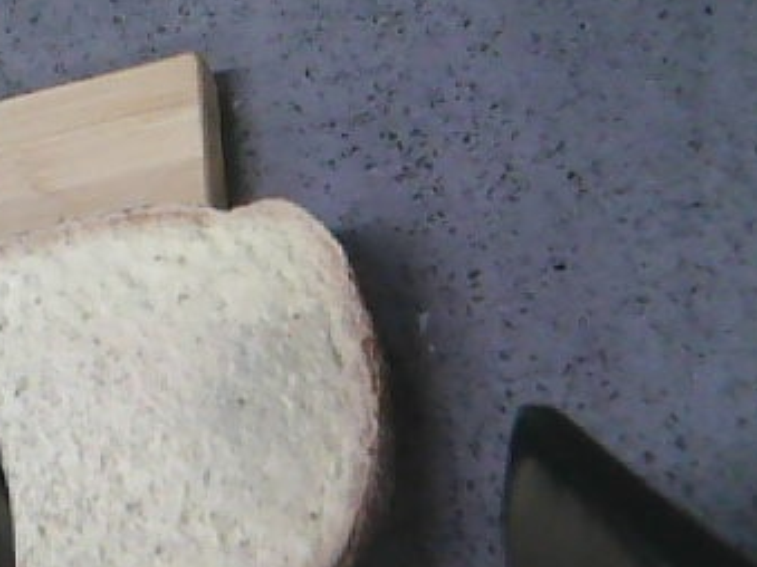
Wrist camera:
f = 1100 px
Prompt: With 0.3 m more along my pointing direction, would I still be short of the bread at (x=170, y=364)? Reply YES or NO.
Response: NO.

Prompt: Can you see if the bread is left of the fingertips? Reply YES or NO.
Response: YES.

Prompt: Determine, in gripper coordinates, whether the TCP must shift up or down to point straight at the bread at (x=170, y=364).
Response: Down.

